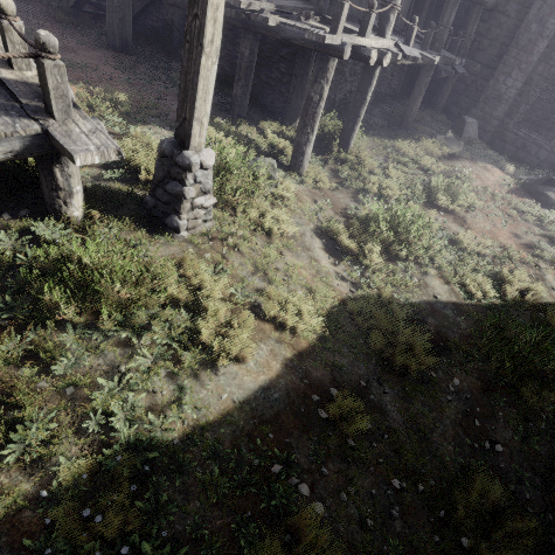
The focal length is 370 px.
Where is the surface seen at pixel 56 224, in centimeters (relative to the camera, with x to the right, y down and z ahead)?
(-268, -64, 473)

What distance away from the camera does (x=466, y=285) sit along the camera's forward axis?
742 centimetres

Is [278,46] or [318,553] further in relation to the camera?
[278,46]

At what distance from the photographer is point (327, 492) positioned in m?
3.56

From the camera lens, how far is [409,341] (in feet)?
18.8

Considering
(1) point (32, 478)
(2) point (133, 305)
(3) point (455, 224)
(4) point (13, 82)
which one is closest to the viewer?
(1) point (32, 478)

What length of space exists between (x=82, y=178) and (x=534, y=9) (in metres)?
18.7

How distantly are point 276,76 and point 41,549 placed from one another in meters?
11.7

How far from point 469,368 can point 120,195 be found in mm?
5954

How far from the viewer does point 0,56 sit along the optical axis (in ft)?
11.9

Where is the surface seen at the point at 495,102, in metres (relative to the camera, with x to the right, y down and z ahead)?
(10.06, -8.04, 16.59)

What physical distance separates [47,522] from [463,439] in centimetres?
472

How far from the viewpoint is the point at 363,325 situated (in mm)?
5820

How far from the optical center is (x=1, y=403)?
10.4 feet

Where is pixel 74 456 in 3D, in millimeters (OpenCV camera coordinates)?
(-1567, 1389, 3003)

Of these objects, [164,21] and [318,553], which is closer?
[318,553]

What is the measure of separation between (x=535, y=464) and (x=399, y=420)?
6.85 feet

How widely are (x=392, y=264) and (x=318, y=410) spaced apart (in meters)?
4.16

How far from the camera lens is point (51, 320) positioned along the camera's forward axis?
381cm

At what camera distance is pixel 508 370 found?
18.4ft

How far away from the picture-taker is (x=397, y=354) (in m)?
5.39

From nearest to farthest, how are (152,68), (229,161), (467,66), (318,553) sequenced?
(318,553)
(229,161)
(152,68)
(467,66)

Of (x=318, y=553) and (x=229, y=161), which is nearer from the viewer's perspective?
(x=318, y=553)
